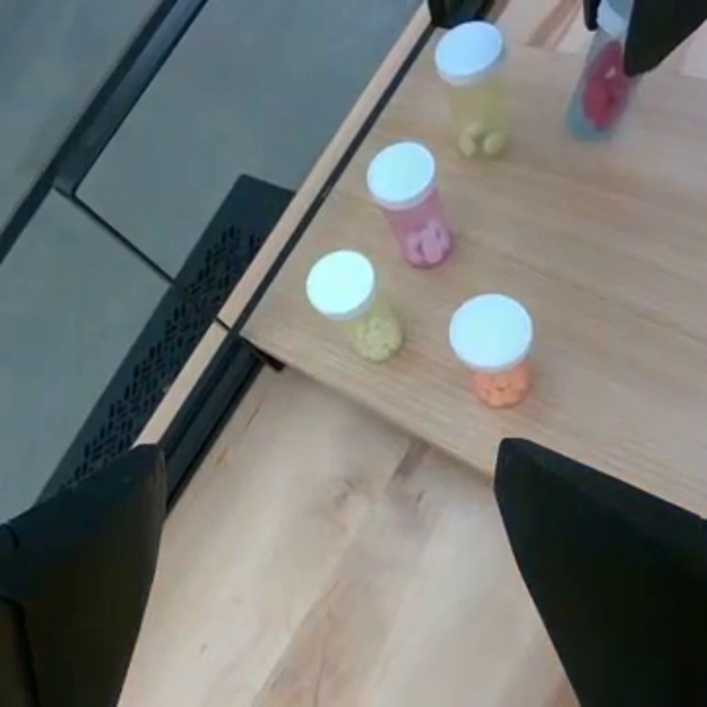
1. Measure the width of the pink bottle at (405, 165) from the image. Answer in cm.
Probably around 2.2 cm.
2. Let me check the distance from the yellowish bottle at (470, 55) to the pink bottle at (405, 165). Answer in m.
approx 0.054 m
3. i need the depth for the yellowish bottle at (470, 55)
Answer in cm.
Approximately 24.9 cm.
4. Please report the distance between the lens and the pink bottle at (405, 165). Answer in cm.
24.3 cm.
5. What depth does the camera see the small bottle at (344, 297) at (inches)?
9.2 in.
